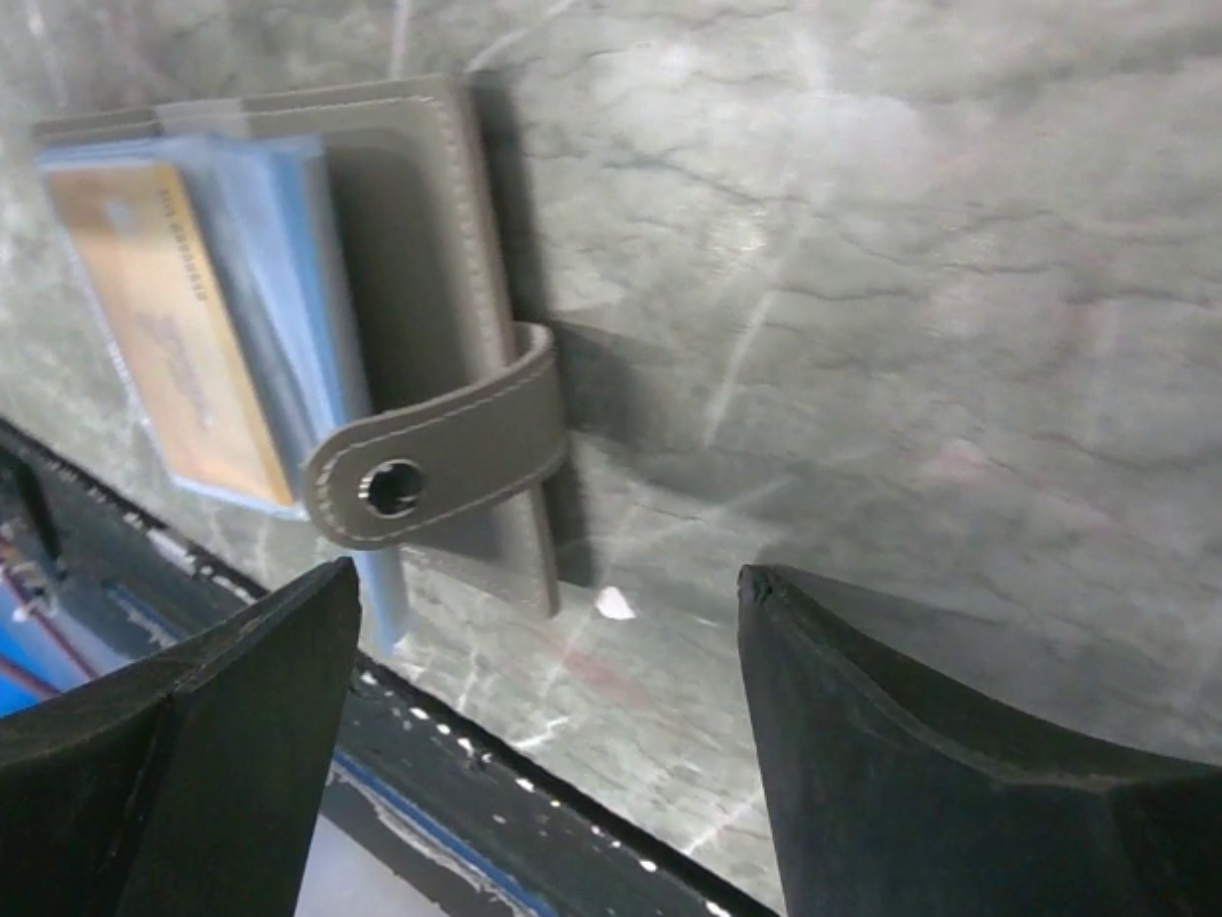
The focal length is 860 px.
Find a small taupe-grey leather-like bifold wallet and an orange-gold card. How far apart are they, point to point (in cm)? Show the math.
Small taupe-grey leather-like bifold wallet: at (428, 474), depth: about 13.2 cm
Orange-gold card: at (125, 208), depth: about 19.4 cm
Gap across the image: about 10.0 cm
Depth gap = 19.4 - 13.2 = 6.2 cm
Distance = sqrt(gap across the image^2 + depth gap^2) = sqrt(10.0^2 + 6.2^2) = 11.8 cm
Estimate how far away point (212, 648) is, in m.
0.103
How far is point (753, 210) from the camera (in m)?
0.118
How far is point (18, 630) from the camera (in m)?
0.584
